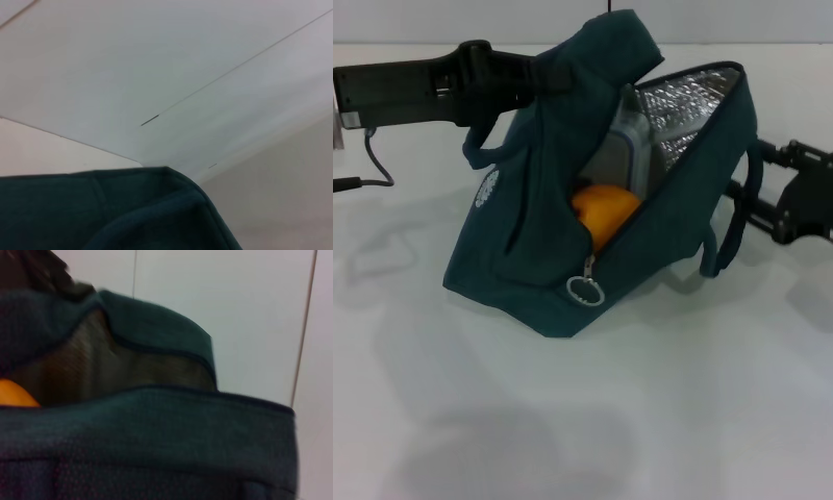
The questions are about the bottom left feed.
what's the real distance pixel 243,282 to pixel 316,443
23.0 cm

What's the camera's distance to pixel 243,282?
44.0 cm

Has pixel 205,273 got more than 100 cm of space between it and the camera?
no

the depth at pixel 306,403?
38.9 cm

